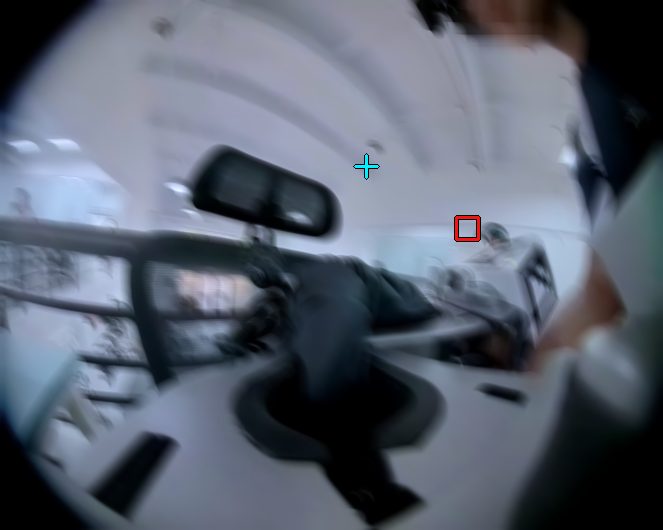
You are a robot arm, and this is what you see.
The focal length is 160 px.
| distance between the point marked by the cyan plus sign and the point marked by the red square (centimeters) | 277 |
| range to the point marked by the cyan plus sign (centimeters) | 355 |
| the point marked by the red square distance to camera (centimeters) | 253 |
